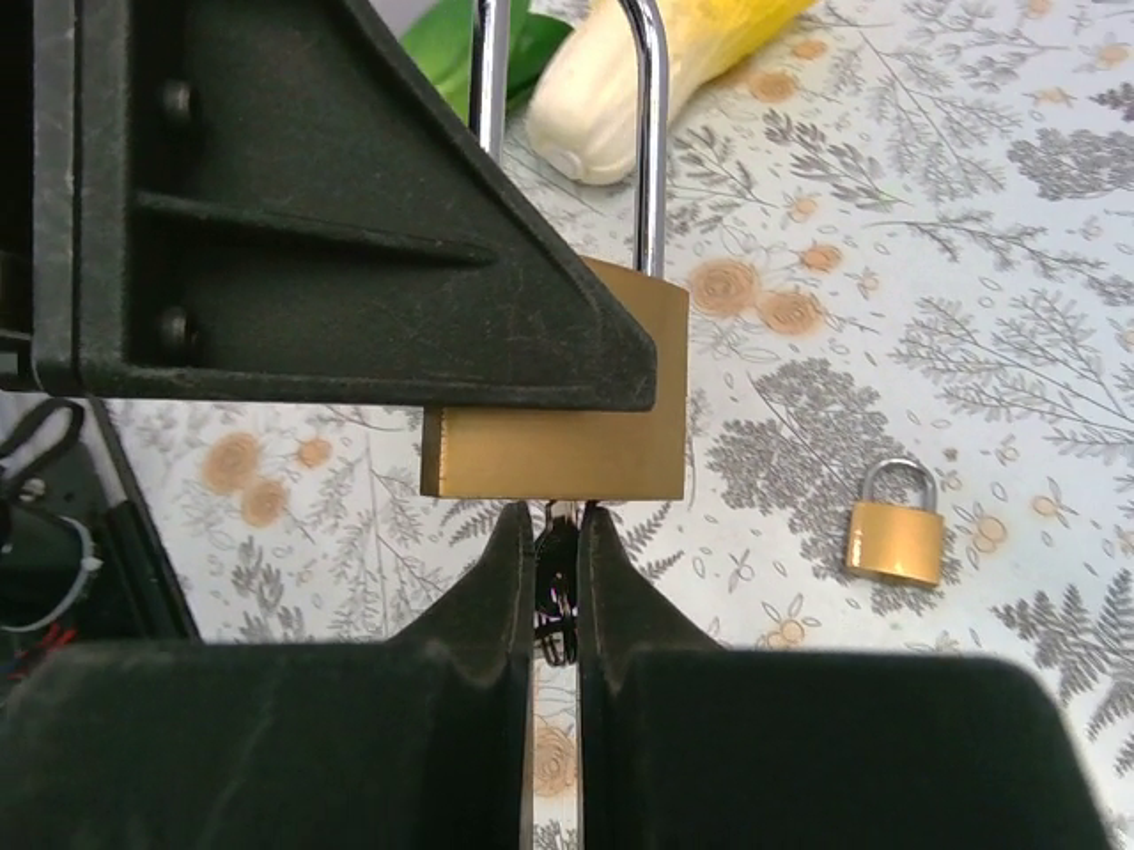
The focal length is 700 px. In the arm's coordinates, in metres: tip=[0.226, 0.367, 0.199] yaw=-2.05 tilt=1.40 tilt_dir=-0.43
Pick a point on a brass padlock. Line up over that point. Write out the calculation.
Brass padlock: at (895, 540)
Spot straight below the gripper: (561, 522)
Gap right in the picture ~ 0.098 m
Gap up in the picture ~ 0.048 m (measured in the arm's xy plane; from this camera angle, the point appears below the landing spot)
Picture right, in the arm's axes = (cos(yaw), sin(yaw)) = (cos(-2.05), sin(-2.05)) = (-0.461, -0.887)
Picture up, in the arm's axes = (-sin(yaw), cos(yaw)) = (0.887, -0.461)
Move = gap right * picture right + gap up * picture up = 0.098 * (-0.461, -0.887) + 0.048 * (0.887, -0.461) = (-0.003, -0.109) m
Target = tip + move = (0.226, 0.367) + (-0.003, -0.109) = (0.223, 0.258) m
Distance to move = sqrt((-0.003)**2 + (-0.109)**2) = 0.109 m
Lined up before moving (within 0.02 m)? 0.109 >= 0.02, so no
